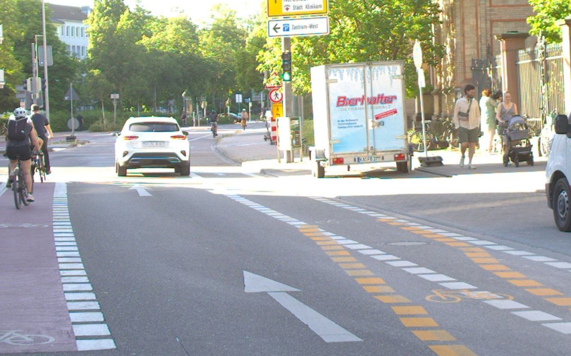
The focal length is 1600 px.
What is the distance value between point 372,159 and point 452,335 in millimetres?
24103

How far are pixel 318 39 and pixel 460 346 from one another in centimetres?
3569

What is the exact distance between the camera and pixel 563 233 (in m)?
19.2

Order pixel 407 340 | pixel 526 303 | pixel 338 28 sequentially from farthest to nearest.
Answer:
pixel 338 28 > pixel 526 303 > pixel 407 340

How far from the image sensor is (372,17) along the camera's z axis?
4852 centimetres

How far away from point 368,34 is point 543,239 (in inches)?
1114

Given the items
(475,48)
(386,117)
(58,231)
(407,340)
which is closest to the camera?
(407,340)

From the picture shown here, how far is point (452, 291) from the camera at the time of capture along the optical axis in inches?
543

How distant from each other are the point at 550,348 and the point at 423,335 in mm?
933

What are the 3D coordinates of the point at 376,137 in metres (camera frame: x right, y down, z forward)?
(2.02, -0.90, 35.28)

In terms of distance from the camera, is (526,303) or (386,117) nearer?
(526,303)

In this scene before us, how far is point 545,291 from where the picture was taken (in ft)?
44.5

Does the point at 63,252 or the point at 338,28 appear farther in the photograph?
the point at 338,28

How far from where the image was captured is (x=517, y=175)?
106ft

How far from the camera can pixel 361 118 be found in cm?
3521

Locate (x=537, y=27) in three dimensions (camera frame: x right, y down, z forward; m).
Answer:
(7.39, -4.38, 46.64)

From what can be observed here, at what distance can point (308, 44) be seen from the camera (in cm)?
4553

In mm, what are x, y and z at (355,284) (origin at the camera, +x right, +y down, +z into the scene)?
(634, 955, 14422)

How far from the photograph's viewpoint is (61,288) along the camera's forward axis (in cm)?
1417

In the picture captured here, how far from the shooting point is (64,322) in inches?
468

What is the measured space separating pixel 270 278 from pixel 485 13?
32708 mm

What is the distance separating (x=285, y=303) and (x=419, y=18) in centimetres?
3291

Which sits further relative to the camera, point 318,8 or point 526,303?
point 318,8
